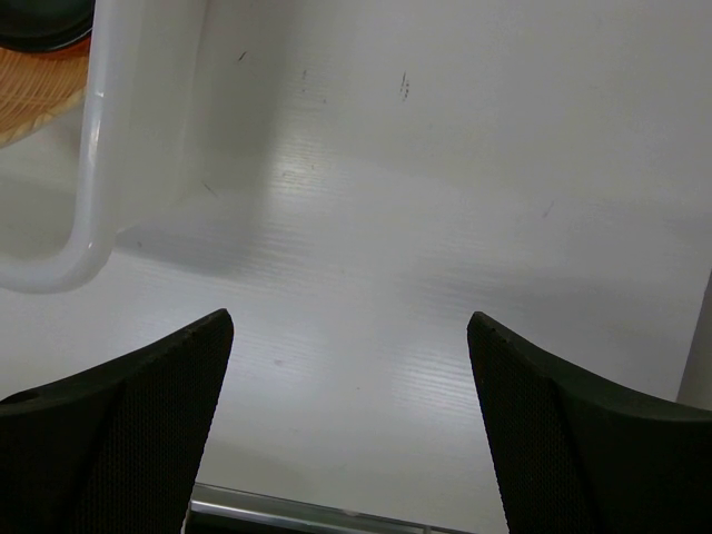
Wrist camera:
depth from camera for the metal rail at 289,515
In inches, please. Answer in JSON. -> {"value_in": 14.2}
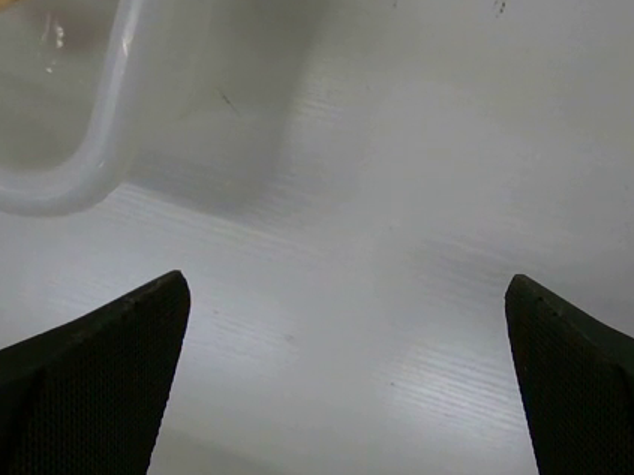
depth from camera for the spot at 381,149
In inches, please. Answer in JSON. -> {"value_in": 12.8}
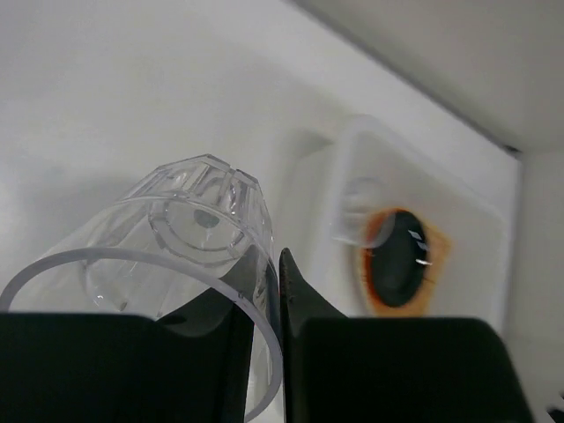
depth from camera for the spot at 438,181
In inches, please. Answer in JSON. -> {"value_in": 17.5}
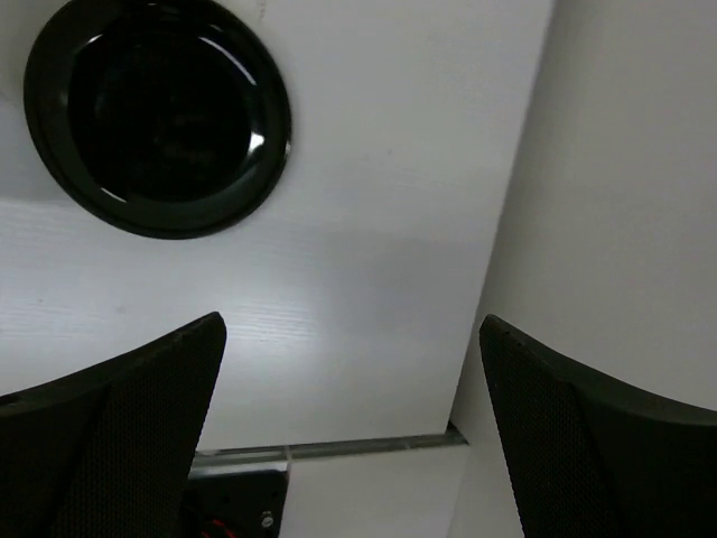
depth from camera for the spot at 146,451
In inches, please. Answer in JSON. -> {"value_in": 3.8}
